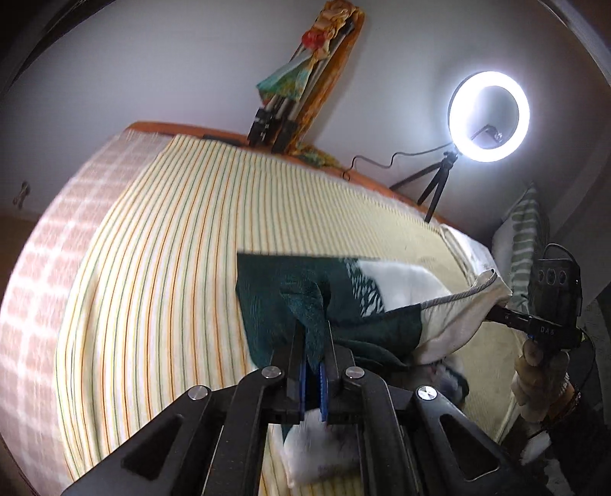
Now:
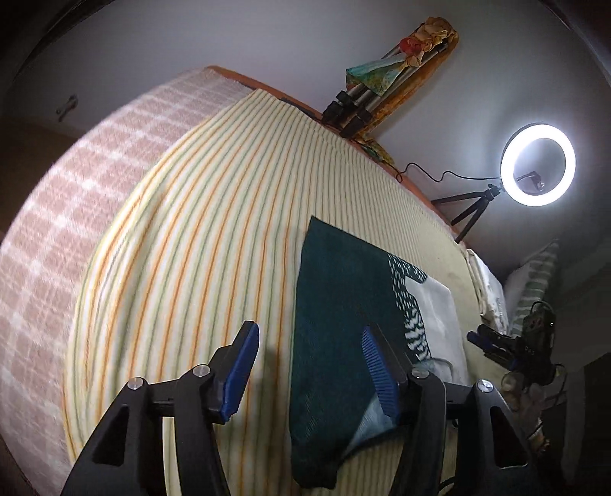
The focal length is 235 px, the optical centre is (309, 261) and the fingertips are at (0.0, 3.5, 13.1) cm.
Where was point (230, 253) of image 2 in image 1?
[162, 320]
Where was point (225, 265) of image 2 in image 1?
[159, 334]
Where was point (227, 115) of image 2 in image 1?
[147, 175]
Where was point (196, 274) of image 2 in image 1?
[136, 349]
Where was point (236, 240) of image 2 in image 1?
[165, 306]
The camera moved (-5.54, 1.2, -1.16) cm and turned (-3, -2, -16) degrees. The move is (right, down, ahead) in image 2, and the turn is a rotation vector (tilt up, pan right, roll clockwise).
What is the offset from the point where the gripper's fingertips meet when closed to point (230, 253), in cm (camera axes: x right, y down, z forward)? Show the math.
In image 1: (162, 320)
Lens distortion: too large to triangulate
Depth: about 16.6 cm
Right of the camera = (x - centre x) * depth / focal length = (230 - 309) * 16.6 / 235 = -5.6 cm
Down from the camera = (y - centre y) * depth / focal length = (253 - 261) * 16.6 / 235 = -0.6 cm
From the fingertips = (right, down, depth) - fingertips = (-5.6, -0.6, 16.6) - (0.0, 3.5, 13.1) = (-5.6, -4.1, 3.5) cm
Is that point where the fingertips would close? no
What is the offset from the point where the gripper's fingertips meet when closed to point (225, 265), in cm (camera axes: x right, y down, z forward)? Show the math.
In image 1: (159, 334)
Lens distortion: too large to triangulate
Depth: about 16.0 cm
Right of the camera: about -5.9 cm
Down from the camera: about 0.2 cm
From the fingertips = (right, down, depth) - fingertips = (-5.9, 0.2, 16.0) - (0.0, 3.5, 13.1) = (-5.9, -3.3, 2.9) cm
Is that point where the fingertips would close? no
